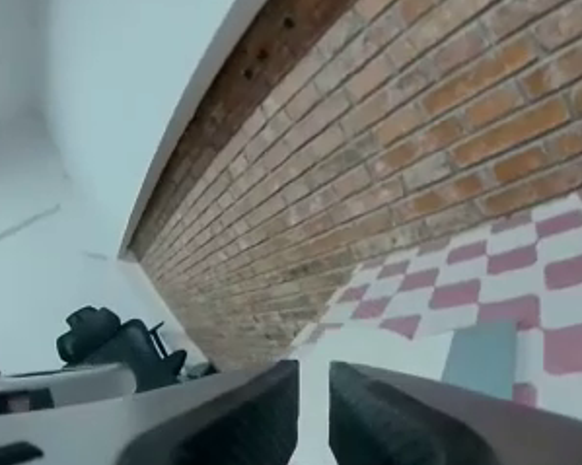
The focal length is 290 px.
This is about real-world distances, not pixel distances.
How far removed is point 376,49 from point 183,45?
0.482 metres

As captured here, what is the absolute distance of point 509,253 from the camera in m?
0.406

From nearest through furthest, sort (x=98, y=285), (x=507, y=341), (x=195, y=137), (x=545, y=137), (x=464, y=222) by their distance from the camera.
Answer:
(x=507, y=341), (x=545, y=137), (x=464, y=222), (x=195, y=137), (x=98, y=285)

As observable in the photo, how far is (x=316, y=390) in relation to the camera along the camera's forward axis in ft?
1.361

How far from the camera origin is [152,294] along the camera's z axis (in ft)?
8.455

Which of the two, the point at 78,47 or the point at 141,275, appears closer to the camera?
the point at 78,47

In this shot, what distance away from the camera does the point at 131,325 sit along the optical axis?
4.631 ft

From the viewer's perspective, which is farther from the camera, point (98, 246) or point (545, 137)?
point (98, 246)

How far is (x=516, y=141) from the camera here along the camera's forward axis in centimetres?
42.6

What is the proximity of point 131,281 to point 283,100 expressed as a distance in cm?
243.1

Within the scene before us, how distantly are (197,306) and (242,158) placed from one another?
4.381 ft

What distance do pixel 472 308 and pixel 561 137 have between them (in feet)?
1.119

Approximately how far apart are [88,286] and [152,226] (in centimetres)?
117.3

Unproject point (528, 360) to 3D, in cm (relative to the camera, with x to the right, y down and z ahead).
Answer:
(23.7, 13.5, 23.4)

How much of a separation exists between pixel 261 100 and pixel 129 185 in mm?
923

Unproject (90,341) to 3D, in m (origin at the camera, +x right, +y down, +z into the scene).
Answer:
(-0.979, 0.538, 1.267)

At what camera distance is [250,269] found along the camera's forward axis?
4.033 ft

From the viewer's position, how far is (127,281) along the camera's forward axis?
8.210 feet

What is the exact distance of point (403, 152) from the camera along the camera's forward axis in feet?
1.908

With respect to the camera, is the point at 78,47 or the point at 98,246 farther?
the point at 98,246

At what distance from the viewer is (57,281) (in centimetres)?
218.6

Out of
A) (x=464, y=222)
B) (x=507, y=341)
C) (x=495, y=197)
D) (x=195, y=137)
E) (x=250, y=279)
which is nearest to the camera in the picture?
(x=507, y=341)

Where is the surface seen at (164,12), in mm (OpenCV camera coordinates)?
(-348, -577, 637)
